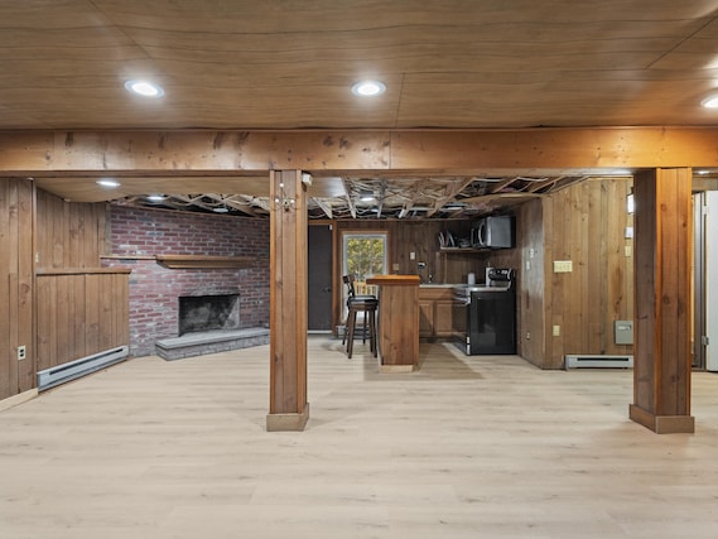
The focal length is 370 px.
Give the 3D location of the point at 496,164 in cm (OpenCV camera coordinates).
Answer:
(97, -73, 258)

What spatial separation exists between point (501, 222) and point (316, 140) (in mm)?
3403

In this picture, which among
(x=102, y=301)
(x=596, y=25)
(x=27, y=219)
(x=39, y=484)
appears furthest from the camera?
(x=102, y=301)

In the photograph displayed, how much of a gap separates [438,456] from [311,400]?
1345 mm

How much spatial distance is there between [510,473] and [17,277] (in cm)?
407

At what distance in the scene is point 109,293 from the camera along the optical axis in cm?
464

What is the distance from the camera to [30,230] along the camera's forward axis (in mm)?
3381

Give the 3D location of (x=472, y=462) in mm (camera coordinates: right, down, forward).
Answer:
(679, 1150, 2201)

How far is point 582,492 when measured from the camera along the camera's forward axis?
189 cm

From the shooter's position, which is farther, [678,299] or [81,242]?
[81,242]

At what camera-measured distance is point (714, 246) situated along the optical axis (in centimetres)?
396

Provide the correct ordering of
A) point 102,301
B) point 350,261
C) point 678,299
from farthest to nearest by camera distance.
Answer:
point 350,261, point 102,301, point 678,299

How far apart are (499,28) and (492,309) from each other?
4043 millimetres

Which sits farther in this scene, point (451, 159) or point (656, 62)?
point (451, 159)

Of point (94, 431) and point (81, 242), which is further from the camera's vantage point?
point (81, 242)

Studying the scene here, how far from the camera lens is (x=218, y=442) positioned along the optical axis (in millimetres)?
2504

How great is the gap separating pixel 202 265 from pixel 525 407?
472 cm

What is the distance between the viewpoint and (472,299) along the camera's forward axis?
5.02m

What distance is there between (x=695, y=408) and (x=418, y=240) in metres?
4.40

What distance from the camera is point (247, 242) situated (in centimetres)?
629

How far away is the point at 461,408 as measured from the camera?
3.06 meters

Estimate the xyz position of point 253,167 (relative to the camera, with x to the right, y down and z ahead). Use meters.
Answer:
(-0.74, -0.72, 2.64)

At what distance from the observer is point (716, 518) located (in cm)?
169
